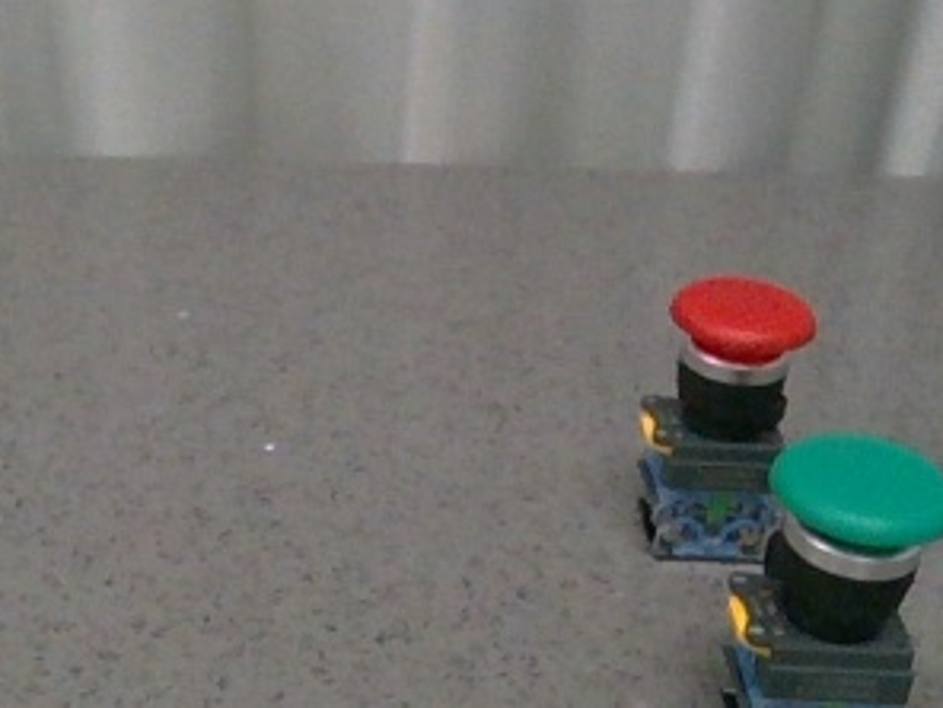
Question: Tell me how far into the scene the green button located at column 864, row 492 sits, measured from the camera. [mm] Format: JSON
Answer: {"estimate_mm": 257}

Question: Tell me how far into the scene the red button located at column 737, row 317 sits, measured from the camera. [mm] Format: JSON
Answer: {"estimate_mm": 341}

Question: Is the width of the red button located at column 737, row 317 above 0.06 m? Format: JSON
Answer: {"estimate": false}

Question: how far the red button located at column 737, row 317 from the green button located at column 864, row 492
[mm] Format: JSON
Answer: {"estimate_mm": 93}

